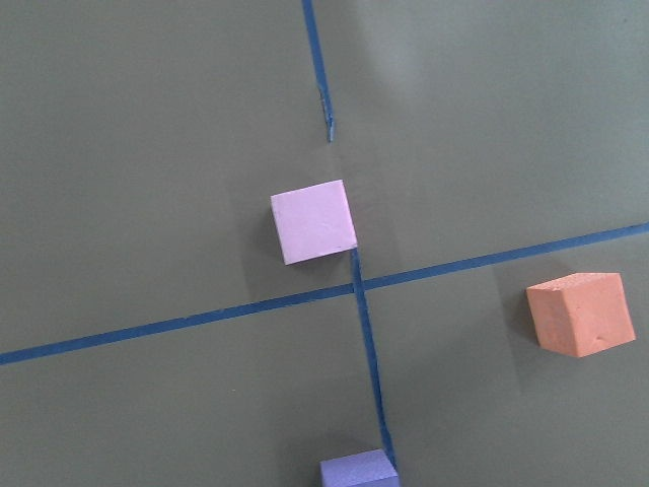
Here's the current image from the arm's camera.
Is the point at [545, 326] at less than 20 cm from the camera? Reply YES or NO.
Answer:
NO
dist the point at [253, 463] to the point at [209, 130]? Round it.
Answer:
31 cm
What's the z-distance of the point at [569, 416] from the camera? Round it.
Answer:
47 cm
